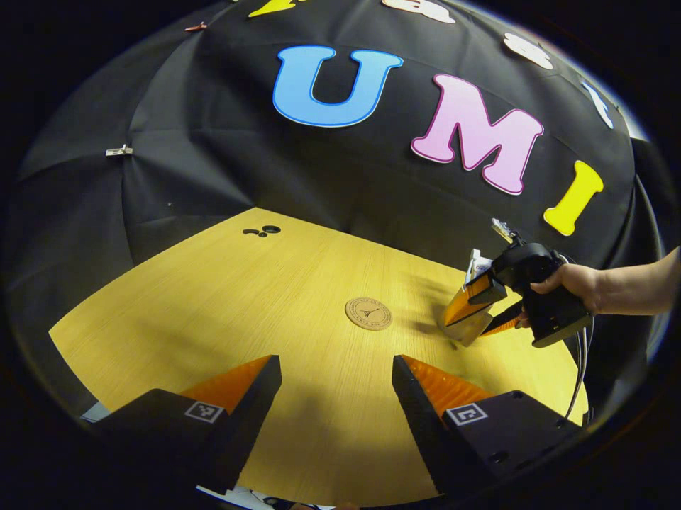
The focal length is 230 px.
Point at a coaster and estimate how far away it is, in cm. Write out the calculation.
Position in the image: (367, 312)
Edge pixels: (346, 302), (390, 324)
Size in the image = √((390 − 346)² + (324 − 302)²) = 49 px
Actual size ≈ 9.0 cm
Distance from the camera = focal length × actual size ÷ size in the image = 230 × 9.0 ÷ 49 = 42.2 cm
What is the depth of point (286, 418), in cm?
18.5
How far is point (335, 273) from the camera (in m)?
0.489
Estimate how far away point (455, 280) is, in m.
0.619
